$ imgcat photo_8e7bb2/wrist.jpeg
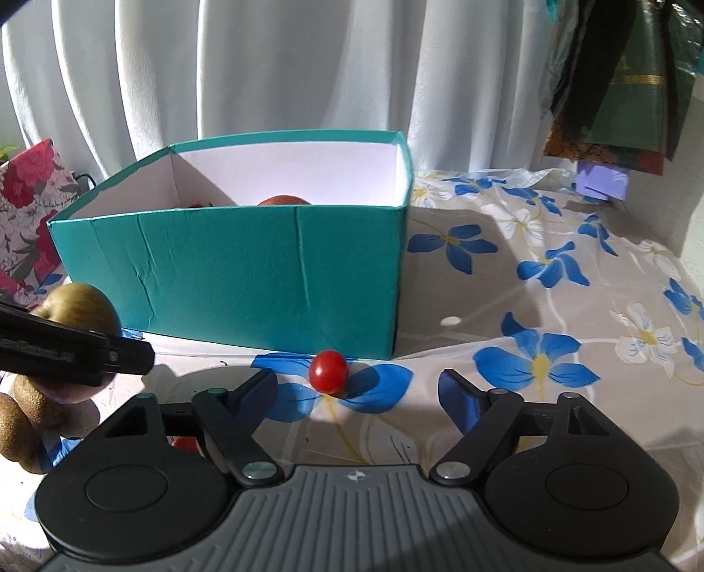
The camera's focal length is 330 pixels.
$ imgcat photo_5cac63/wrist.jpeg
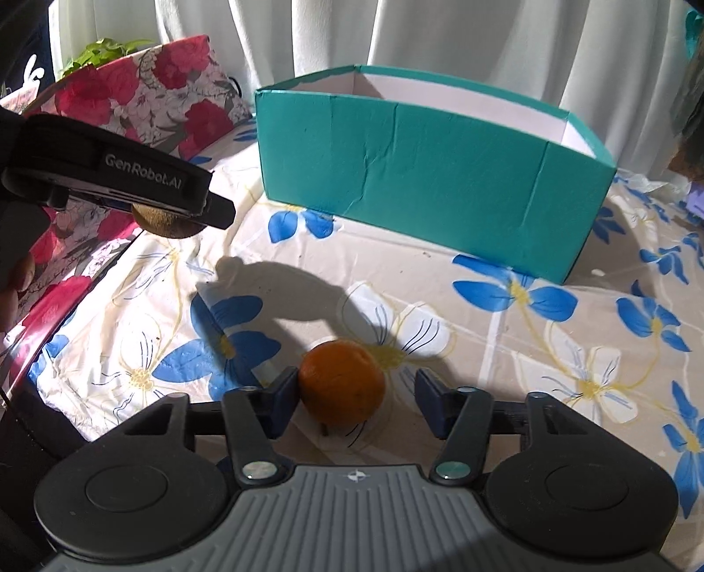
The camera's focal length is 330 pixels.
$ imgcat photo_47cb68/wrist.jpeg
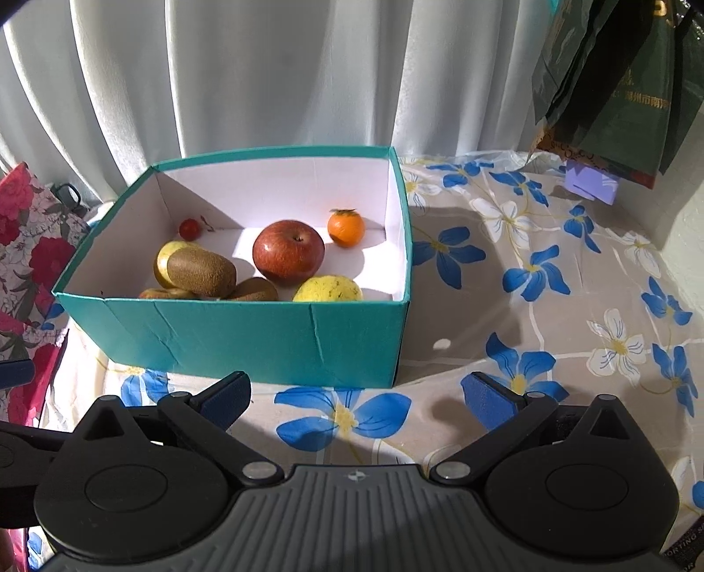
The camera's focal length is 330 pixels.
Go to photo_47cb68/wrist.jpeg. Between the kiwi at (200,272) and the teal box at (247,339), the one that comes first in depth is the teal box.
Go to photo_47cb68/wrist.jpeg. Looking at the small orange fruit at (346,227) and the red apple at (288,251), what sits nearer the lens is the red apple.
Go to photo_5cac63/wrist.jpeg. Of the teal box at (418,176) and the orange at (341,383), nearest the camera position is the orange.
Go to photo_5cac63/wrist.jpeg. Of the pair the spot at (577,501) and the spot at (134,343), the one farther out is the spot at (134,343).
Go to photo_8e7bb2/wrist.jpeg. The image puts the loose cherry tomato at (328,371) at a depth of 192 mm.
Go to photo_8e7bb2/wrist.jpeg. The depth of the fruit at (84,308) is 127 mm.
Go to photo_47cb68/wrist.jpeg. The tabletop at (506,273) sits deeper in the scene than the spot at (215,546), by 309 mm.
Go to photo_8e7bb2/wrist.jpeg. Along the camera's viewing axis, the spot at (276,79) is 414 mm out.
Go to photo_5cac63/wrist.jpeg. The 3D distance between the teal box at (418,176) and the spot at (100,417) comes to 273 mm.
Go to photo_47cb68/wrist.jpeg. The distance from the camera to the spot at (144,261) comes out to 328 mm.
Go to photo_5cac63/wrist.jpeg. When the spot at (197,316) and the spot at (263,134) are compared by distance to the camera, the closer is the spot at (197,316).
